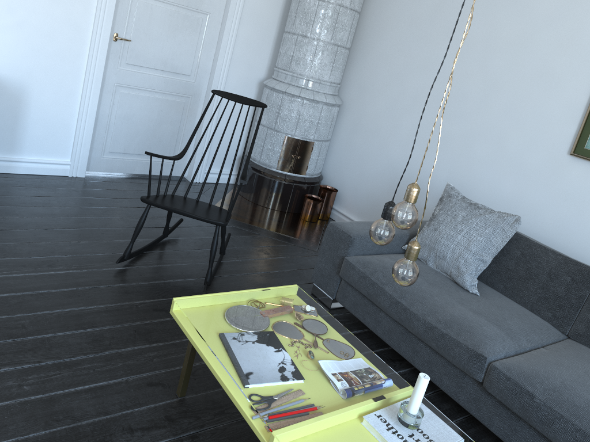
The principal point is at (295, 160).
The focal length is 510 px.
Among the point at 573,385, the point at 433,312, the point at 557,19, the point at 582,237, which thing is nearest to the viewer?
the point at 573,385

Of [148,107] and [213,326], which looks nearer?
[148,107]

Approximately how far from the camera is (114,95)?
13.2 ft

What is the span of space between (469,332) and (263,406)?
29.4 ft

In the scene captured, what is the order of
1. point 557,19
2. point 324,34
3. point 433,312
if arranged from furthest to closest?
point 324,34 → point 557,19 → point 433,312

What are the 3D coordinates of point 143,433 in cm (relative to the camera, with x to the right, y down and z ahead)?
(-53, 95, 177)

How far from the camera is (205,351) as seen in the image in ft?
5.66

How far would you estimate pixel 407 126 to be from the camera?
13.4 ft

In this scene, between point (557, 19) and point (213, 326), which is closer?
point (557, 19)

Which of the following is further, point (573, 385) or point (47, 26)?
point (47, 26)

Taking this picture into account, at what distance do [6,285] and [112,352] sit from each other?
0.68 meters

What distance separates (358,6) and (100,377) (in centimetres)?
342

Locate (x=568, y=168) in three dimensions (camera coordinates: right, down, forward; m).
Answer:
(1.66, 0.05, 3.08)

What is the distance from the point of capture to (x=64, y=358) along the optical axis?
79.7 inches

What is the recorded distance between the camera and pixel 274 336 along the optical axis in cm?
1105

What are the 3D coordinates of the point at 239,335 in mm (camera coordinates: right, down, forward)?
(-1162, 3705, 10716)

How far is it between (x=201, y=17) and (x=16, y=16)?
1.39 metres

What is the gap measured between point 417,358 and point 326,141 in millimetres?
2386

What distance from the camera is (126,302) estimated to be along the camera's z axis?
2.51m

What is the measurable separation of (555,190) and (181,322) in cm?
243

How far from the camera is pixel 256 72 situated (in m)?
4.66

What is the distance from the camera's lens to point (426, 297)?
2593 mm

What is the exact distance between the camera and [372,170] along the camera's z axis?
170 inches
